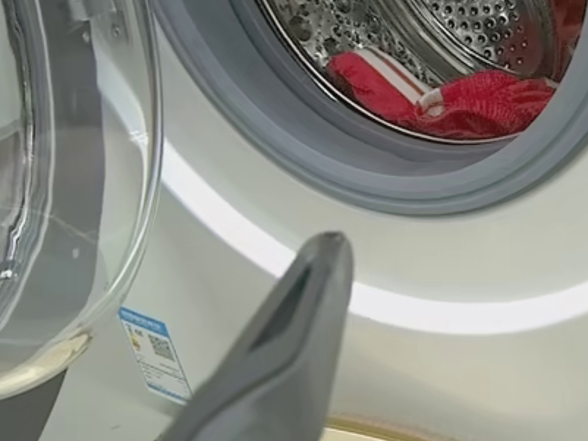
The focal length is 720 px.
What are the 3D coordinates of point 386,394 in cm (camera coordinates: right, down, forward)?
(6.4, 12.1, 50.4)

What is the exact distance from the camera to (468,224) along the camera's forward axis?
406 millimetres

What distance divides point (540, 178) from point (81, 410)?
550 mm

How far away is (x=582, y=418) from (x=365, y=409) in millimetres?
168

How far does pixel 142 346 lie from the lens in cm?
67.1

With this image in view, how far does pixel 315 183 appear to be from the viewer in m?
0.463

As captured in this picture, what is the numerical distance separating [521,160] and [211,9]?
0.226 meters

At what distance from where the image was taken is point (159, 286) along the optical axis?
1.963 ft

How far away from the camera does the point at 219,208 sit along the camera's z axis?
52.3 cm

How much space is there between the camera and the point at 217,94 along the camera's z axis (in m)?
0.473

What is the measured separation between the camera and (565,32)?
2.059 ft

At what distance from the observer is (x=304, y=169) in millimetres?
463

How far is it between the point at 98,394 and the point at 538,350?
498mm

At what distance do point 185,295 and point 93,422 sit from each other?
0.226 meters

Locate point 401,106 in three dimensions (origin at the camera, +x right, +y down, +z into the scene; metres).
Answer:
(0.072, -0.078, 0.488)

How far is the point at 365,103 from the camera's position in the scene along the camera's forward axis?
1.644 ft

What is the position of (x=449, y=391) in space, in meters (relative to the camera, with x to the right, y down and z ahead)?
(0.100, 0.112, 0.463)
